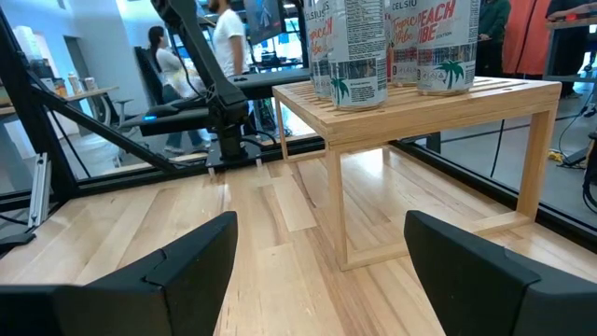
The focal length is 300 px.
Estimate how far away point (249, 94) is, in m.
1.075
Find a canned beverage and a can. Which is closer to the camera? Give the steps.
Canned beverage: pixel (405, 76), depth ≈ 39.2 cm
Can: pixel (449, 17), depth ≈ 28.4 cm
Comparison: 28.4 < 39.2
Closer to the camera: can
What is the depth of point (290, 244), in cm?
39.6
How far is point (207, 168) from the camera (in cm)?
66.3
